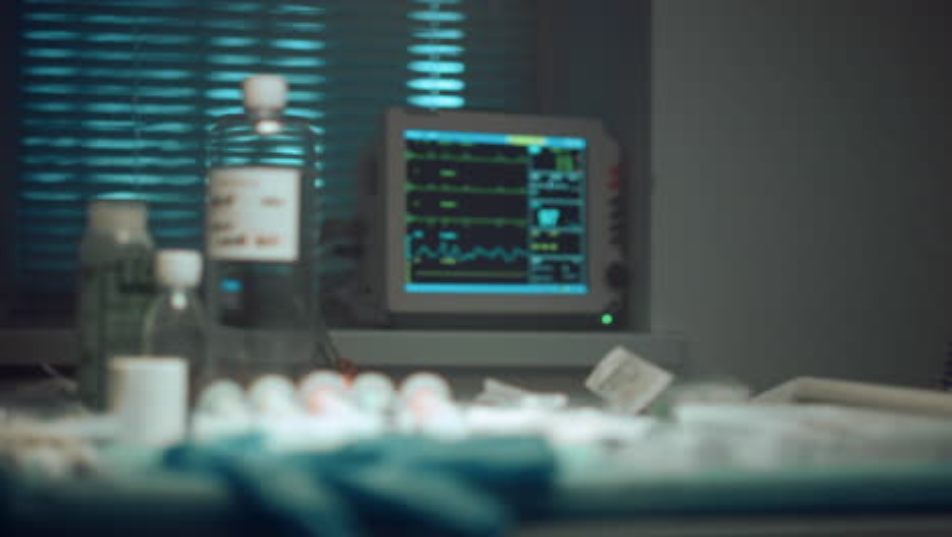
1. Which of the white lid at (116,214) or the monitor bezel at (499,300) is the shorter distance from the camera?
The white lid.
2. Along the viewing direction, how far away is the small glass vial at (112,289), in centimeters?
97.1 centimeters.
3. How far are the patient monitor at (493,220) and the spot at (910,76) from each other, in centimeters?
48.3 centimeters.
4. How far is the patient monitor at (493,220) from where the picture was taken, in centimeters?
136.6 centimeters.
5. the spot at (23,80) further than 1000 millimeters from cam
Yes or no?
Yes.
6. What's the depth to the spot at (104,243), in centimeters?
97.4 centimeters.
